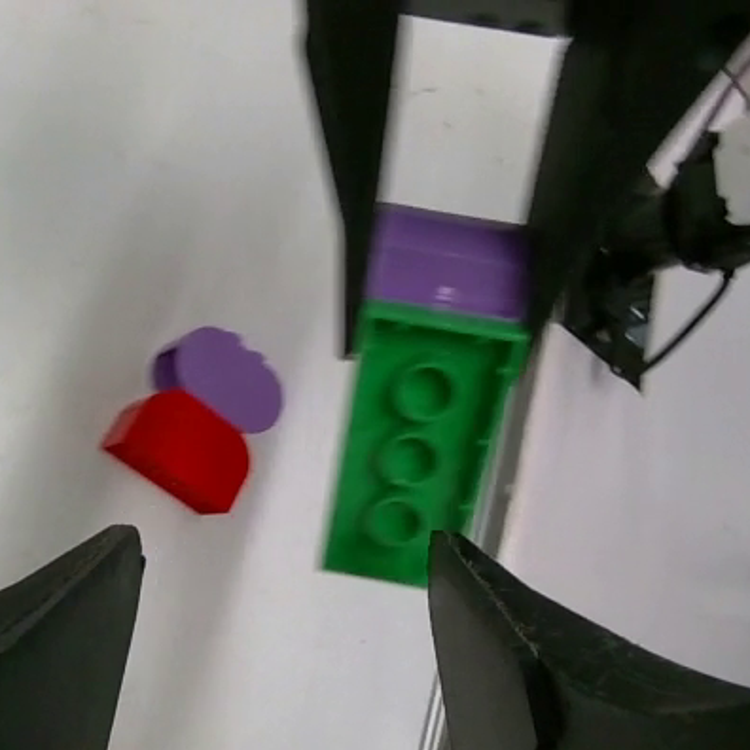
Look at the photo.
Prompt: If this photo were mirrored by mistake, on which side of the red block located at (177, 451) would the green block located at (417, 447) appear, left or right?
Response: left

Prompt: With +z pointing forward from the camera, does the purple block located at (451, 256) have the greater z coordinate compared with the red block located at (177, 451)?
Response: no

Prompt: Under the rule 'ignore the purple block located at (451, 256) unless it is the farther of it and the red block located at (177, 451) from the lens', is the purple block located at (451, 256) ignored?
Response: yes

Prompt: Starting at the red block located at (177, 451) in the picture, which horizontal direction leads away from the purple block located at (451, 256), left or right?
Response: left

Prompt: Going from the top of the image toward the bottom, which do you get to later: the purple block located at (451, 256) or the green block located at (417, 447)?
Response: the green block

